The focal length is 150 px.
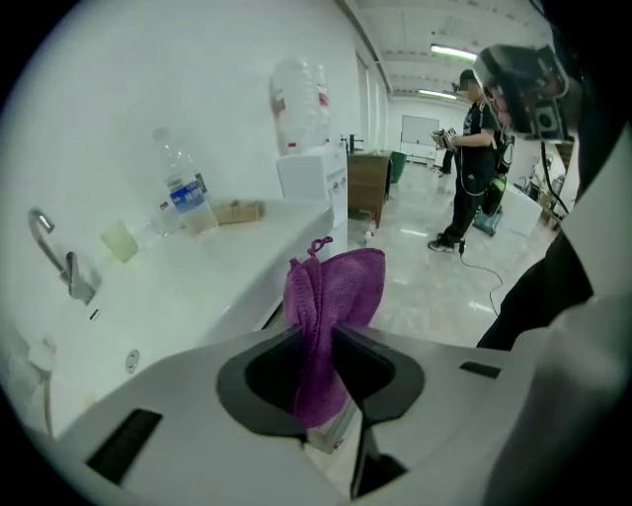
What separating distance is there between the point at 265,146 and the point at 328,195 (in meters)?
0.399

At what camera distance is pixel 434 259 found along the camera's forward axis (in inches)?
44.60

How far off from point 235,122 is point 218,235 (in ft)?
1.788

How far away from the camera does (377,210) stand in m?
1.412

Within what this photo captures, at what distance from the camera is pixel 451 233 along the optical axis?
3.719ft

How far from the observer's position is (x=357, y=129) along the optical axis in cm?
153.5

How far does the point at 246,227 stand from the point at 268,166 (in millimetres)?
556

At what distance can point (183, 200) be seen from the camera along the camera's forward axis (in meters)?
0.208

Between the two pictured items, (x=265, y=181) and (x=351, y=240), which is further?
(x=351, y=240)

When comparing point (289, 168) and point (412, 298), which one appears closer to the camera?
point (289, 168)

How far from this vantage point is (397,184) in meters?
2.654

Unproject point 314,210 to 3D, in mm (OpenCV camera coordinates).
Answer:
(-3, -69, 246)

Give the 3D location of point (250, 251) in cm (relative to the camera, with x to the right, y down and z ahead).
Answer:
(-9.8, 0.0, 21.0)

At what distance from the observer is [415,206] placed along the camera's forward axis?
190.5 centimetres

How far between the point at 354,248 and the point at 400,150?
443.2 centimetres

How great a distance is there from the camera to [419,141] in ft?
11.053

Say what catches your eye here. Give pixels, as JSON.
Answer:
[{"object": "purple cloth", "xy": [341, 281]}]
